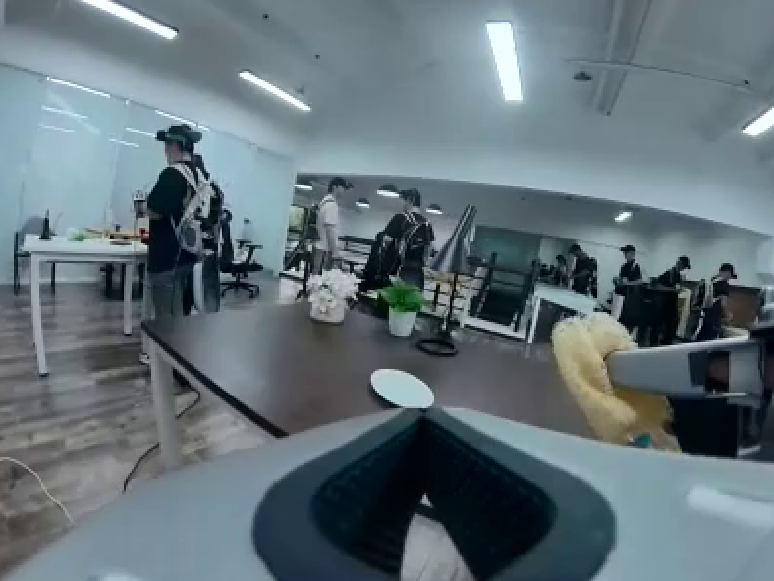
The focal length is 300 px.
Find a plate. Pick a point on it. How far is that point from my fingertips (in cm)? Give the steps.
Where the fingertips would meet: pixel (439, 401), depth ≈ 11.0 cm
Plate: pixel (399, 387), depth ≈ 64.4 cm
Ahead = object depth - fingertip depth = 64.4 - 11.0 = 53.4 cm
Right of the fingertips ≈ -5.1 cm
Down from the fingertips ≈ 22.6 cm
Straight-line distance = √(ahead² + right² + down²) = √(53.4² + (-5.1)² + 22.6²) = 58.2 cm
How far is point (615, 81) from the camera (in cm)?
269.6
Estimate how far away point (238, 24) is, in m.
2.801
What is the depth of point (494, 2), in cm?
226.0
